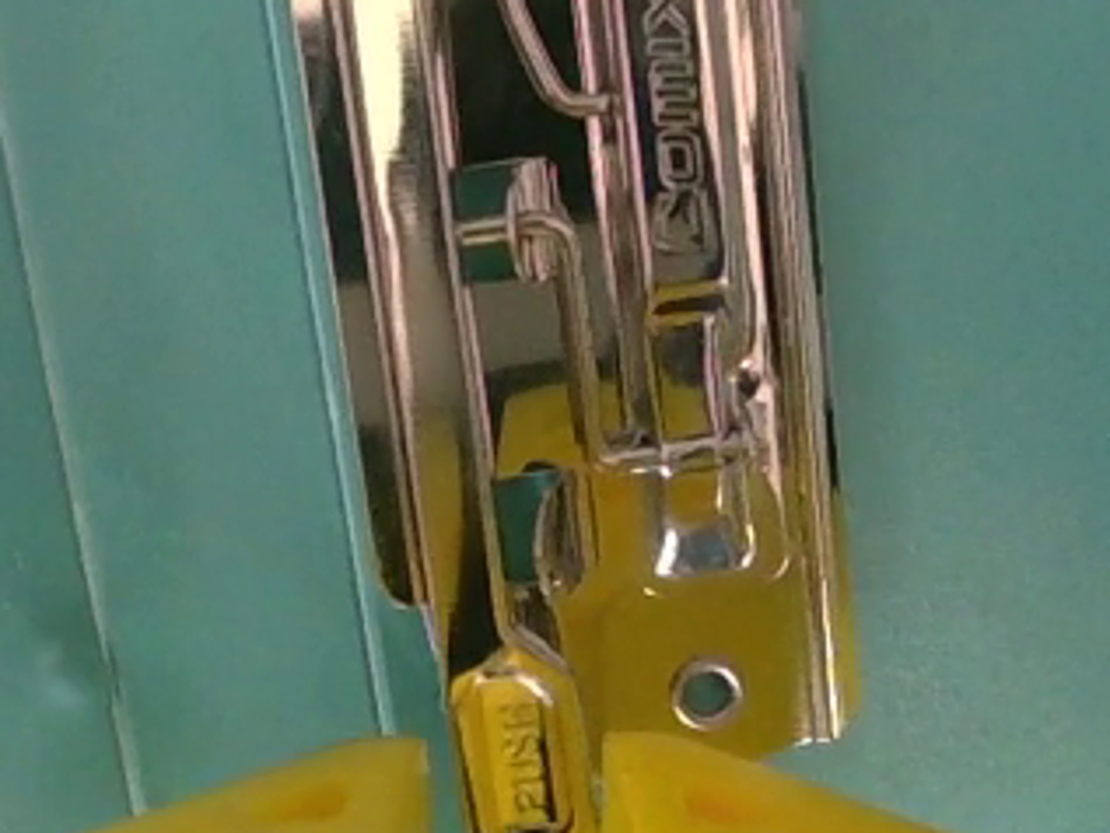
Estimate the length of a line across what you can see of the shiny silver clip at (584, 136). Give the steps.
Physical size ≈ 3.2 cm
Edge pixels: (320, 159), (798, 119)
Apparent size = √((798 - 320)² + (159 - 119)²) = 480 px
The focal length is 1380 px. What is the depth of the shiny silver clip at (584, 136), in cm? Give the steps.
Depth = focal length × physical size / apparent size = 1380 × 3.2 / 480 = 9.2 cm
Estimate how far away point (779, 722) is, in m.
0.099
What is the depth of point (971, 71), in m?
0.098
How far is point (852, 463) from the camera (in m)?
0.102
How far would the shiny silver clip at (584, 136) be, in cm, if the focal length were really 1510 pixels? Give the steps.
Depth = focal length × physical size / apparent size = 1510 × 3.2 / 480 = 10.1 cm
